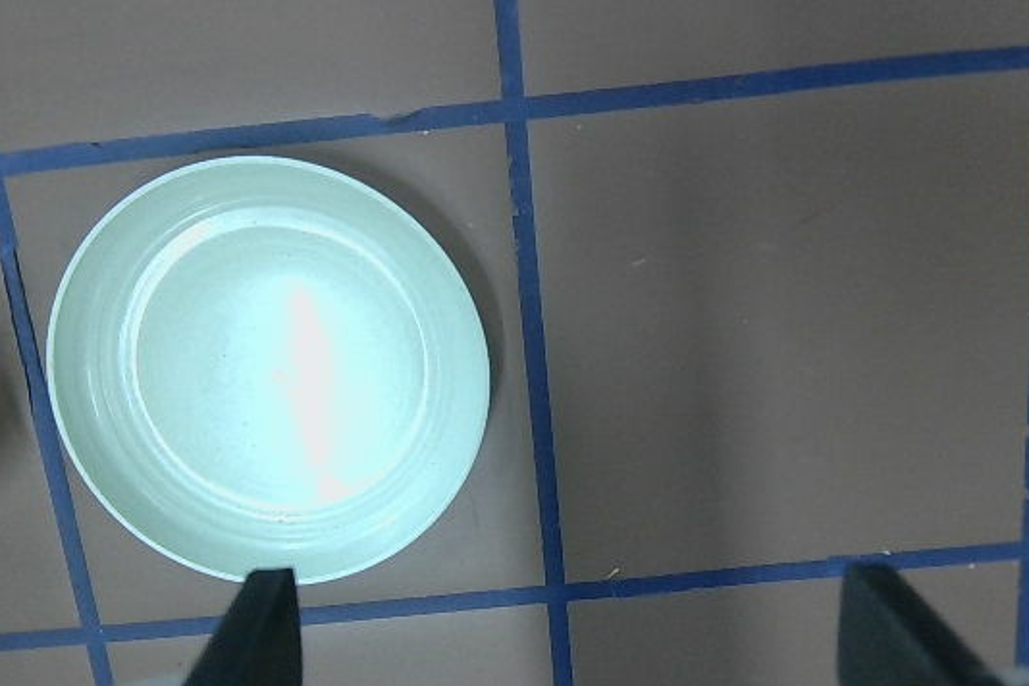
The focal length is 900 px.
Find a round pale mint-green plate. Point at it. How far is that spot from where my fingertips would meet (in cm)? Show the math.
Where the fingertips would meet: pixel (567, 586), depth ≈ 15.9 cm
Round pale mint-green plate: pixel (266, 351), depth ≈ 42.0 cm
Forward = object depth − fingertip depth = 42.0 − 15.9 = 26.1 cm
Right of the fingertips ≈ -12.1 cm
Down from the fingertips ≈ -4.6 cm
Distance = √(forward² + right² + down²) = √(26.1² + (-12.1)² + (-4.6)²) = 29.1 cm
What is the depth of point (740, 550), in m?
0.45
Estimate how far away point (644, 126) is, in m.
0.40
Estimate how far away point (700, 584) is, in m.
0.46
